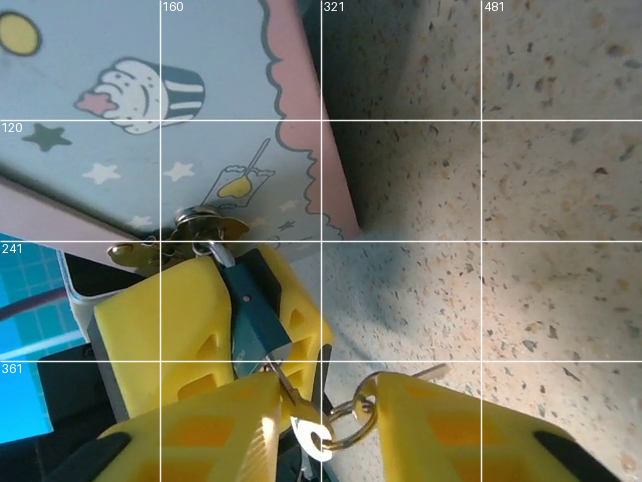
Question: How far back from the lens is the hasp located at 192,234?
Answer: Depth: 12.1 cm.

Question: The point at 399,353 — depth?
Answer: 18.3 cm.

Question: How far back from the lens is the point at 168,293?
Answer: It's about 9.6 cm away.

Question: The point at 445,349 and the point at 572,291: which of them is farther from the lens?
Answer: The point at 445,349.

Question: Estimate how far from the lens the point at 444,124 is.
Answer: Somewhere near 11.1 cm.

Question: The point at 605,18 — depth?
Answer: 6.5 cm.

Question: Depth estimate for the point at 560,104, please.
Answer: 7.7 cm.

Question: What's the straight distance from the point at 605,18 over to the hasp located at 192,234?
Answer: I'd say 11.0 cm.

